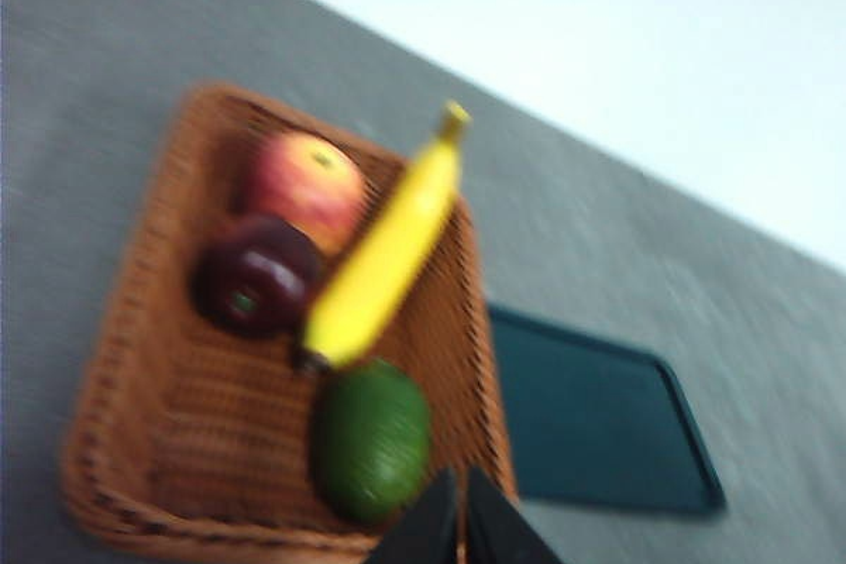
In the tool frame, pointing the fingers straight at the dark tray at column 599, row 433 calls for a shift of 104 millimeters right and 171 millimeters down.
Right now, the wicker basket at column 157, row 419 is 223 millimeters from the gripper tips.
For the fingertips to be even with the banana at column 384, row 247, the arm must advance 275 millimeters.
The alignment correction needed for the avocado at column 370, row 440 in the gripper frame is 44 millimeters left and 81 millimeters down.
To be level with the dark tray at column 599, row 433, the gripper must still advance 325 millimeters.
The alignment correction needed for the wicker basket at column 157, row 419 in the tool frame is 141 millimeters left and 69 millimeters down.
